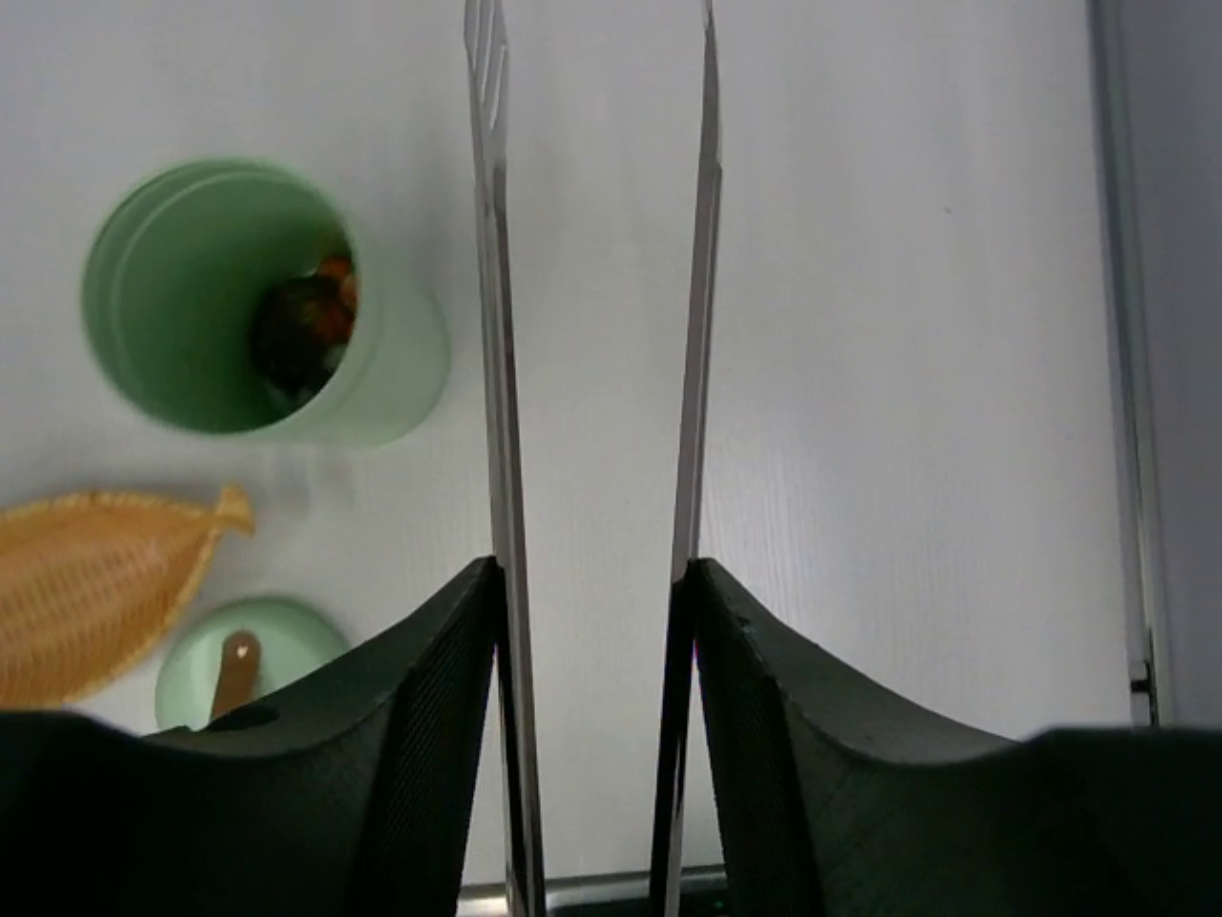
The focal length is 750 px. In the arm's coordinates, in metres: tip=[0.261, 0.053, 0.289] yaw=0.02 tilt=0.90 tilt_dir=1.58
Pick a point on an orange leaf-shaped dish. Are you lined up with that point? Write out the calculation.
Orange leaf-shaped dish: pixel (100, 568)
Going straight down, the gripper lands at: (590, 515)
Offset right in the picture ≈ -0.274 m
Offset up in the picture ≈ -0.031 m
Picture right, in the arm's axes = (cos(yaw), sin(yaw)) = (cos(0.02), sin(0.02)) = (1.000, 0.020)
Picture up, in the arm's axes = (-sin(yaw), cos(yaw)) = (-0.020, 1.000)
Move = offset right * picture right + offset up * picture up = -0.274 * (1.000, 0.020) + (-0.031) * (-0.020, 1.000) = (-0.273, -0.036) m
New position = tip + move = (0.261, 0.053) + (-0.273, -0.036) = (-0.012, 0.017) m
Length of the move = sqrt((-0.273)^2 + (-0.036)^2) = 0.275 m
Lined up (within 0.02 m)? 0.275 >= 0.02, so no
